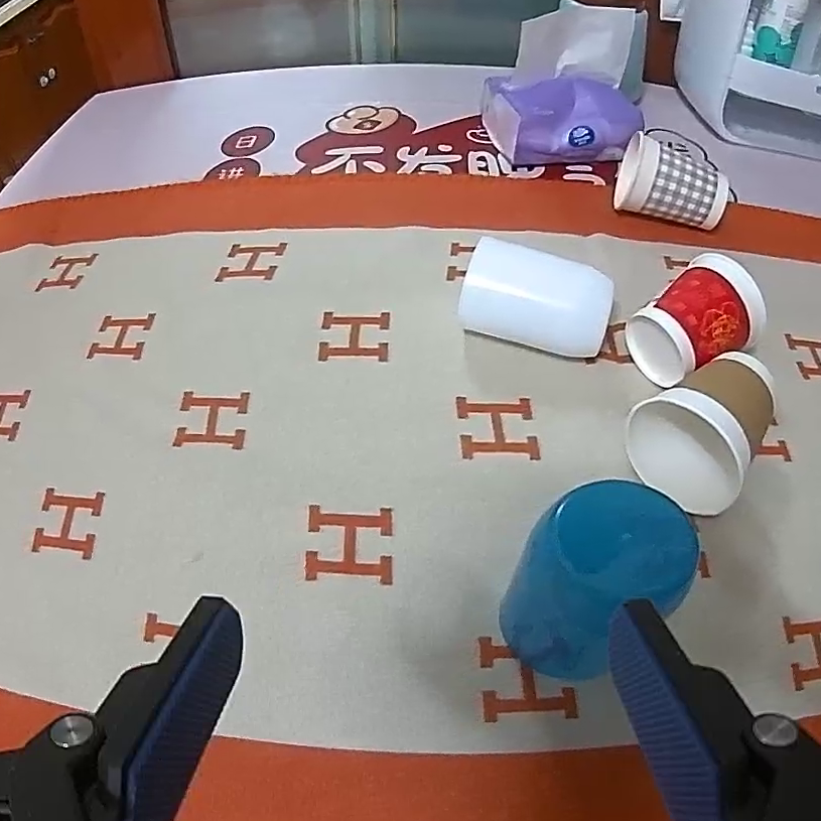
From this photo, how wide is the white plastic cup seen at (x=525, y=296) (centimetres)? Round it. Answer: roughly 6 centimetres
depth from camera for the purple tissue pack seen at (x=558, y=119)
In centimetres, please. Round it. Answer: That's 52 centimetres.
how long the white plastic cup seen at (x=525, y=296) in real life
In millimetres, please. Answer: Probably 97 millimetres.
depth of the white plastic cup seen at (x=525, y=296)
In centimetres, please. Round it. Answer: Roughly 38 centimetres.
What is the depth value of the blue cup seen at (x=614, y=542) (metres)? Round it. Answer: Somewhere near 0.23 metres.
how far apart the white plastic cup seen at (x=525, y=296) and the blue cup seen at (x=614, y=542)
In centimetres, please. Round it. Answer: Close to 20 centimetres.
